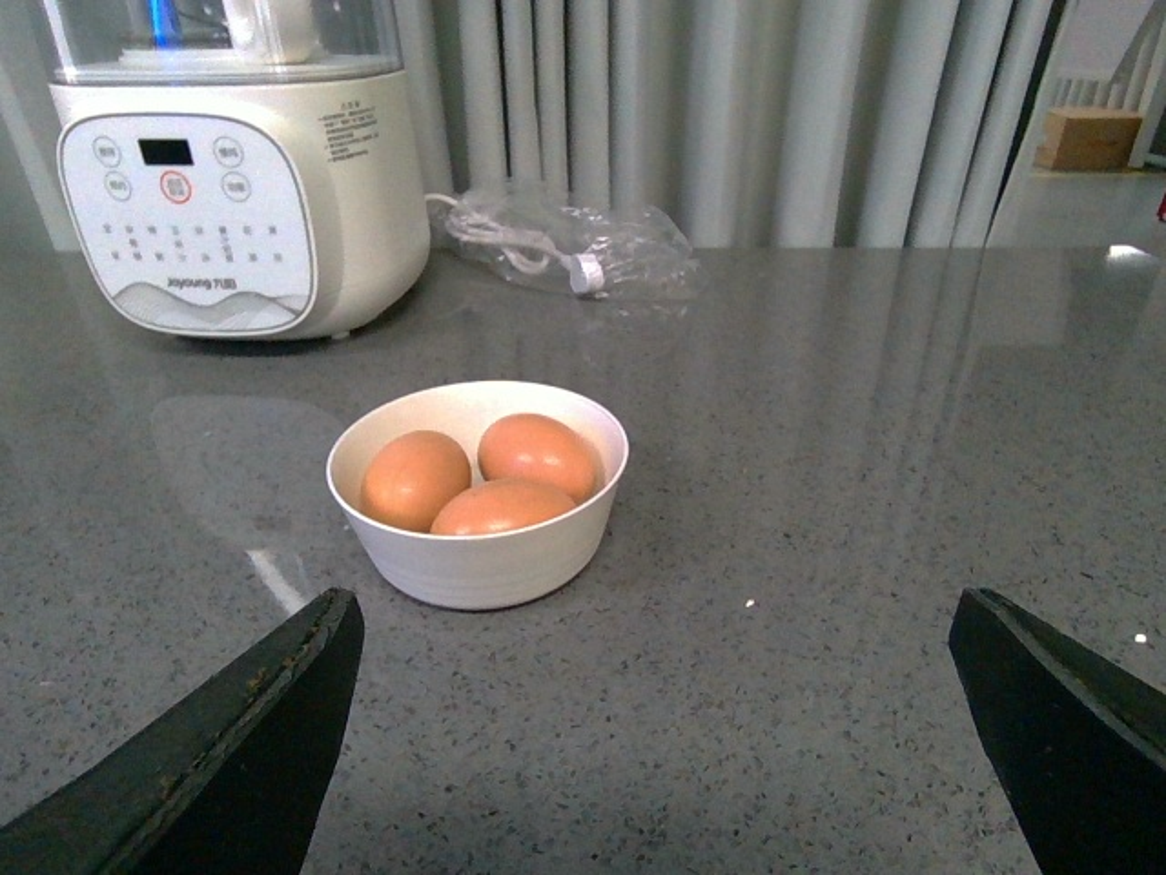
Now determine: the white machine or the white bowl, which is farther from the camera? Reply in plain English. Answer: The more distant is the white machine.
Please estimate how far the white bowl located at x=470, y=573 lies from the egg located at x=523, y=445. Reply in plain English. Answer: 2.7 in
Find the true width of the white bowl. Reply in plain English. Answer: Roughly 4.0 in.
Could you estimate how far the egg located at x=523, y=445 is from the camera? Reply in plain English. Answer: The camera is 11.7 in from the egg located at x=523, y=445.
